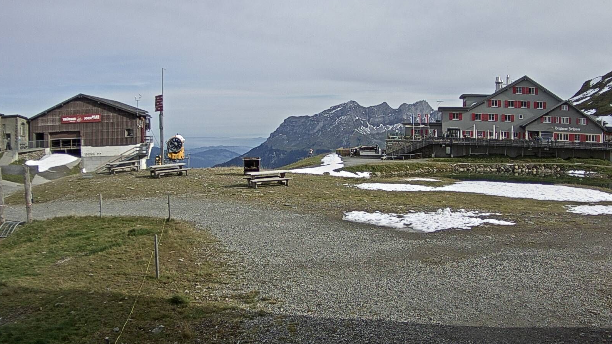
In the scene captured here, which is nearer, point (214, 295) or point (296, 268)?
point (214, 295)

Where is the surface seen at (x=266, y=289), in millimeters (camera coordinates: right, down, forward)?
(-793, 2375, 9543)

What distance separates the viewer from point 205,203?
21026 millimetres

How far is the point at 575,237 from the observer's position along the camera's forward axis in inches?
575

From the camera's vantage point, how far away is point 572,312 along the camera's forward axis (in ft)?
27.1

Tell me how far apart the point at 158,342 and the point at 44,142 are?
5194 centimetres

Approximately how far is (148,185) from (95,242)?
47.5 ft

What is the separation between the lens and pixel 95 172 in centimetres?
3643

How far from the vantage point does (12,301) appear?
9.09m

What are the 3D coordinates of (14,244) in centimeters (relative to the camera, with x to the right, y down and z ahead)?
(-862, 216, 1409)

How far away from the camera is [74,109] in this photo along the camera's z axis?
5159 cm

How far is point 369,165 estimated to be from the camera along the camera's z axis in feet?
137

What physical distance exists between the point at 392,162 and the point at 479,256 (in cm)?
3416

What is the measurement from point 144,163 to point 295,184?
2290cm

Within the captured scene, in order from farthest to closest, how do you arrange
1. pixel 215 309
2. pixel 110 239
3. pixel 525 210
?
pixel 525 210, pixel 110 239, pixel 215 309

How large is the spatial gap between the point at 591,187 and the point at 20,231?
107 feet

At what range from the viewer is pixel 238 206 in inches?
798

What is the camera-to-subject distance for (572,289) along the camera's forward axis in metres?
9.51

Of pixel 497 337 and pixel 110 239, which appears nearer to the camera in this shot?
pixel 497 337

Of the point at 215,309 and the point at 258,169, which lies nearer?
the point at 215,309

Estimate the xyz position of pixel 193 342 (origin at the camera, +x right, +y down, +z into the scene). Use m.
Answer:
(-1.69, 2.56, 7.10)

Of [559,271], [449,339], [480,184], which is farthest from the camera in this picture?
[480,184]

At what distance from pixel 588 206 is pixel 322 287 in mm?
17554
